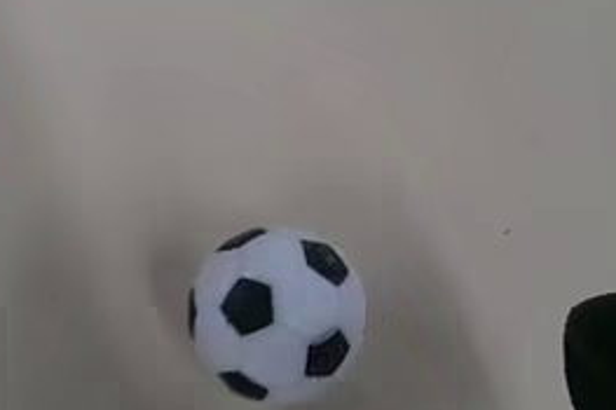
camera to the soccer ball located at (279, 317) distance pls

Around 11.3 cm.

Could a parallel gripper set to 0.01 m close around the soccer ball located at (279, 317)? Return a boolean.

false

